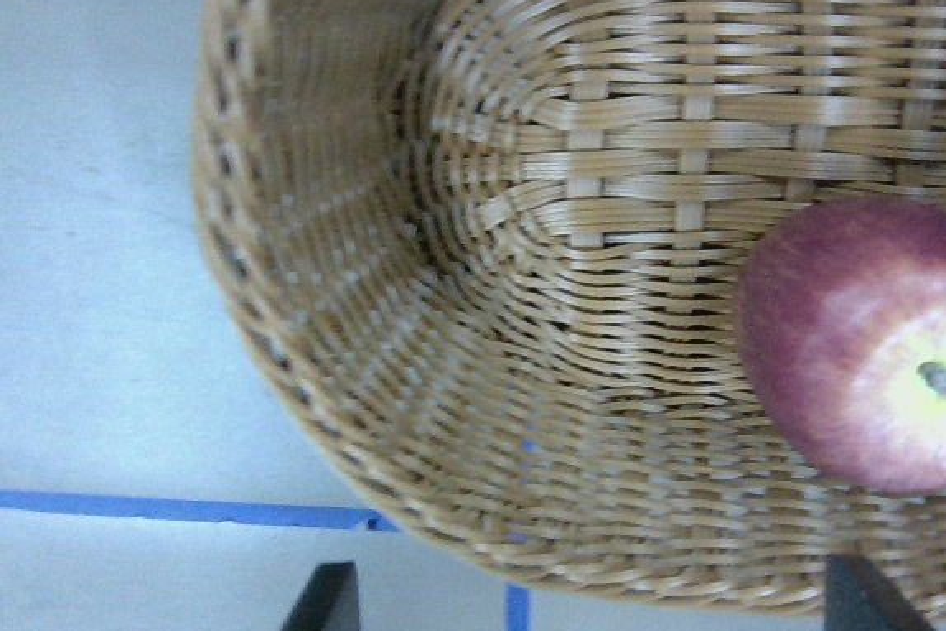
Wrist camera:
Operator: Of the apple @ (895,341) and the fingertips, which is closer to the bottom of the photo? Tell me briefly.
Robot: The fingertips are nearer the bottom of the photo than the apple @ (895,341).
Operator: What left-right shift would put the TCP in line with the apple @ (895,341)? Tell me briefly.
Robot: That's 75 millimetres right.
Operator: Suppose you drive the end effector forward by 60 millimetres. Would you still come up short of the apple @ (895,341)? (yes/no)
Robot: No
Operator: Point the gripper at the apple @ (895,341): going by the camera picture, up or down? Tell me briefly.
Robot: Up, in the camera frame.
